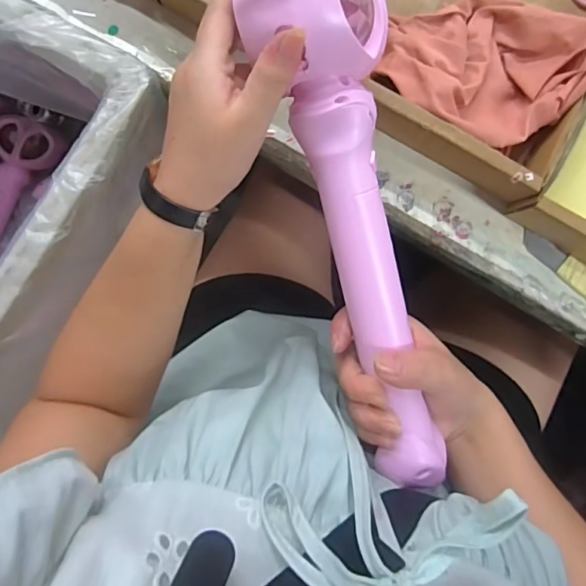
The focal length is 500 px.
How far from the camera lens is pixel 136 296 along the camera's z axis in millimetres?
318

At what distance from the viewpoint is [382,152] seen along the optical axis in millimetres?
401

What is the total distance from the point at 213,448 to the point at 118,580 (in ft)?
0.255

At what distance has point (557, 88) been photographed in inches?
13.78

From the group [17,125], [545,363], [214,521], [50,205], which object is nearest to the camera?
[214,521]

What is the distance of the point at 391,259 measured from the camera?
31.7 cm

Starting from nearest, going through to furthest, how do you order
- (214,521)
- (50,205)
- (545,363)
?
(214,521)
(50,205)
(545,363)

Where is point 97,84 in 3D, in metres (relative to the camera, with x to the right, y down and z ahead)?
(-0.158, -0.171, 0.383)

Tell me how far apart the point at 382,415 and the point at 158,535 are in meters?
0.148

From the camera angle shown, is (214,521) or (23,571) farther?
(214,521)

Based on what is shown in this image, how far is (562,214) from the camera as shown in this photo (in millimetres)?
342

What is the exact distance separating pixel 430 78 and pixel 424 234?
12.6 cm

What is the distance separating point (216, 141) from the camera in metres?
0.260

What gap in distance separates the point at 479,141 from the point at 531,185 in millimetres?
49

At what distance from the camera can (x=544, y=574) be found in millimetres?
291

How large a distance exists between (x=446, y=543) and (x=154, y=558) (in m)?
0.118

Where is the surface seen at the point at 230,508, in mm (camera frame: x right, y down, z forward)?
(-29, 97, 266)

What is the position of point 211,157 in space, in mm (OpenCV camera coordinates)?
(-44, -76, 263)

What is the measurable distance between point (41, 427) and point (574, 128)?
41.7 cm

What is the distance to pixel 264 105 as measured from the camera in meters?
0.254

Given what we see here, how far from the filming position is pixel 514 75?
381 mm

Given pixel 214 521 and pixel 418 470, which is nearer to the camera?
pixel 214 521

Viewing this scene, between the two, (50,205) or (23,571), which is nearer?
(23,571)
